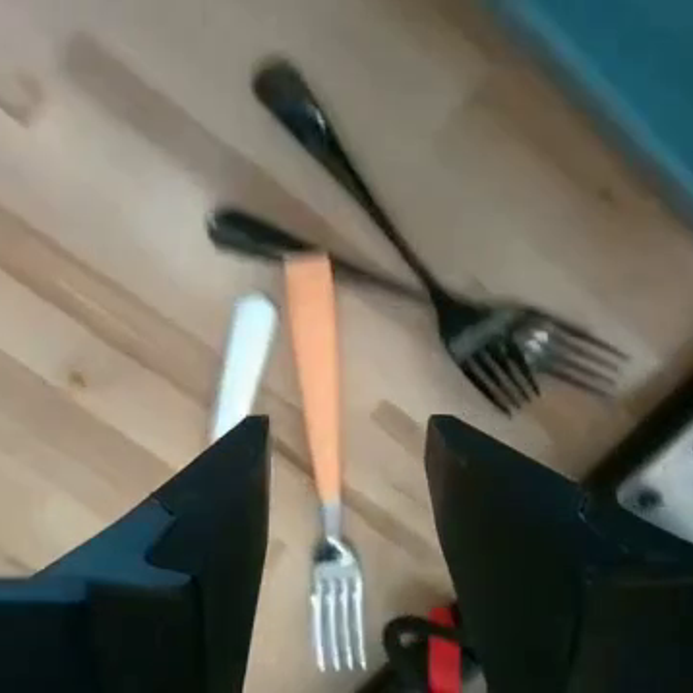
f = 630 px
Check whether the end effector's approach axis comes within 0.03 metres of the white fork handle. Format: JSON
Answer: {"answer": false}
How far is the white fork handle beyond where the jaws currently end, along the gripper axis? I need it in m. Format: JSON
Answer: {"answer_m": 0.155}
